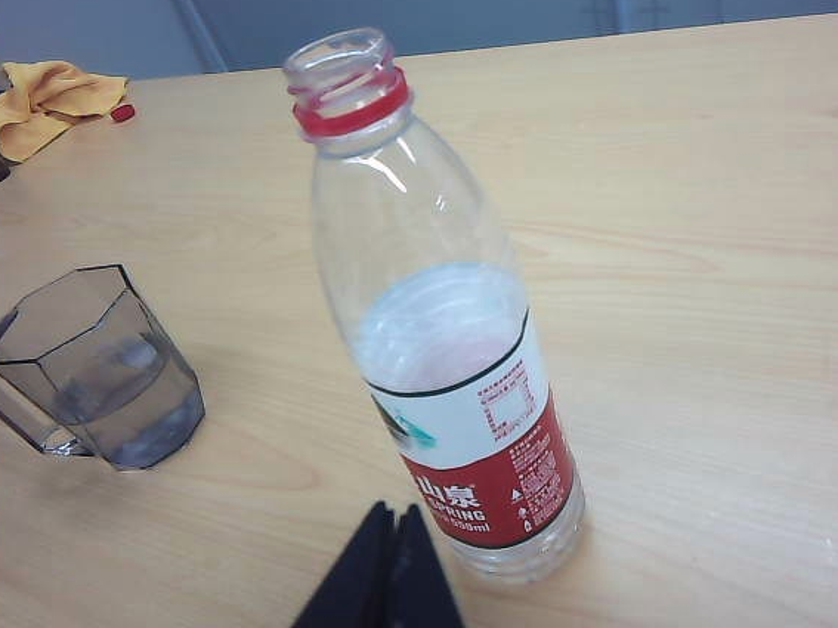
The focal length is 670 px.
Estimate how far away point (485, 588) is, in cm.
28.7
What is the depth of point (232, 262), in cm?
56.3
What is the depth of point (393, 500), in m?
0.333
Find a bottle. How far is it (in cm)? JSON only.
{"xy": [433, 318], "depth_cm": 19.9}
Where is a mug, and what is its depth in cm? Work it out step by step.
Position in the image: (107, 370)
Opposite edges: (25, 295), (145, 469)
Size in the image = √((145 − 25)² + (469 − 295)²) = 211 px
Real size ≈ 12.0 cm
Depth = focal length × real size / size in the image = 670 × 12.0 / 211 = 38.1 cm
